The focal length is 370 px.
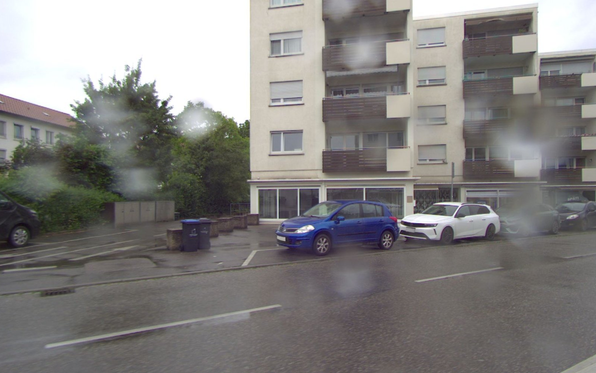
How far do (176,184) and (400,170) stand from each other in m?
15.4

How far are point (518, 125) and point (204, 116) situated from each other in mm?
29618

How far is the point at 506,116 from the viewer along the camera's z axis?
2624 centimetres

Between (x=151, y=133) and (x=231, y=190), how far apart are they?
15.0 metres

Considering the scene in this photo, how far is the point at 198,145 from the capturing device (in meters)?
31.6

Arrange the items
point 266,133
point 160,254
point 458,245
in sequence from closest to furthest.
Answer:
1. point 160,254
2. point 458,245
3. point 266,133

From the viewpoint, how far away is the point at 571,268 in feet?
26.9

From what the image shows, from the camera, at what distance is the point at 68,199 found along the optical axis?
16.1m

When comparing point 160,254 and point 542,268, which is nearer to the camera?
point 542,268

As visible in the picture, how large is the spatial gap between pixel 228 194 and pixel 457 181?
2062 cm

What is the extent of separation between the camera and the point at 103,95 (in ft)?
70.8

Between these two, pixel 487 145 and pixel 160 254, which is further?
pixel 487 145

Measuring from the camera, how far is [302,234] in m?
10.2

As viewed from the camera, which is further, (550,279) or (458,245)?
(458,245)

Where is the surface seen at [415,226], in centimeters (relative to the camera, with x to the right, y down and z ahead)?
(421, 137, 1333)

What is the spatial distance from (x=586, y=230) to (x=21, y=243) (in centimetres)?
2317

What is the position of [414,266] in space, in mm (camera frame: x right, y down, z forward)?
(4143, 2736, 13245)

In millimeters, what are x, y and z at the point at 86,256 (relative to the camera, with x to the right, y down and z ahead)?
(-9984, 3170, 17046)

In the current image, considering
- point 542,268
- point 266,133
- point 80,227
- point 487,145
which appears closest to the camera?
point 542,268

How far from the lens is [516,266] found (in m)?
8.36

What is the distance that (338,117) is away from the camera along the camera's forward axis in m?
20.5

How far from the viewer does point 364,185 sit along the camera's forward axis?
2045 centimetres

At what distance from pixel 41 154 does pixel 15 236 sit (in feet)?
23.4
